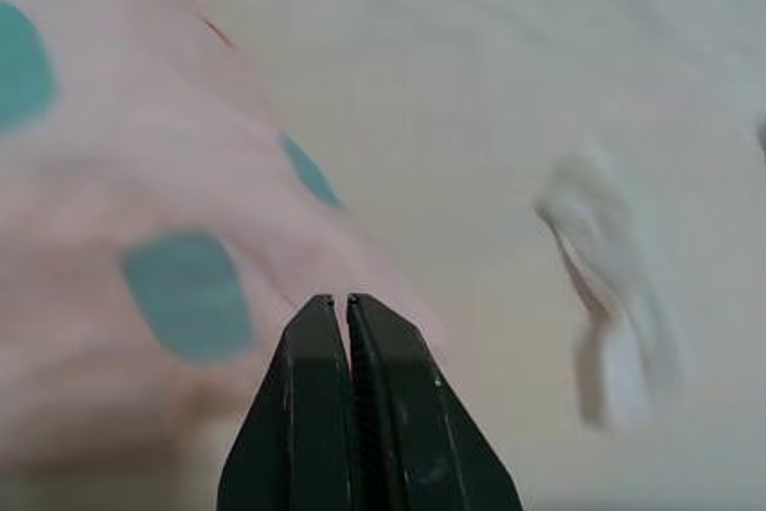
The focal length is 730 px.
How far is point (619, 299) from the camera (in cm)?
30.6
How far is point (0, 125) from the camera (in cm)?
18.8
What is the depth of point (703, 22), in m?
0.373
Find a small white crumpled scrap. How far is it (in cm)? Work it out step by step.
Pixel: (606, 292)
Endpoints: (579, 156), (639, 423)
Size in the image = sqrt((639 - 579)^2 + (423 - 156)^2) = 274 px
Real size: about 11.9 cm
Depth = focal length * real size / size in the image = 730 * 11.9 / 274 = 31.7 cm
